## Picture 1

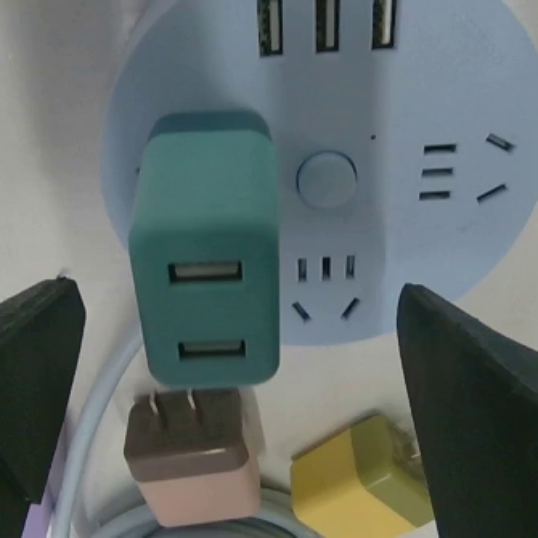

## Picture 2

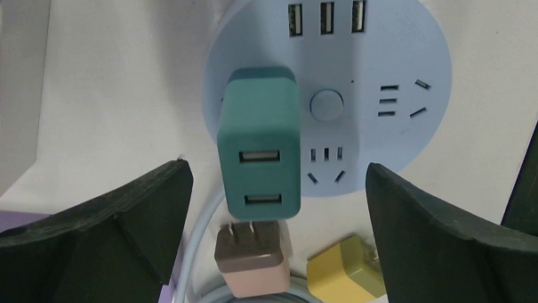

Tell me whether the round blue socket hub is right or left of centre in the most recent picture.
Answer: right
